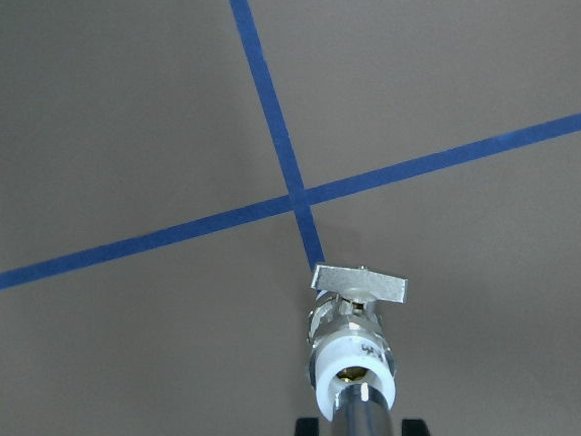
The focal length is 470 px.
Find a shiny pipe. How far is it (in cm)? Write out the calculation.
Pixel: (358, 414)
Opposite edges: (334, 409), (388, 409)
Size in pixels = 388 - 334 = 54 px
True size ~ 2.0 cm
Distance from the camera = focal length * true size / size in pixels = 470 * 2.0 / 54 = 17.4 cm
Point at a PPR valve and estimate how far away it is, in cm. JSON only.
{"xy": [350, 351], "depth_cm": 20.0}
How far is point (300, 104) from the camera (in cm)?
27.1
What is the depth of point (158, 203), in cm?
27.9
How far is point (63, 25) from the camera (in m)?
0.265
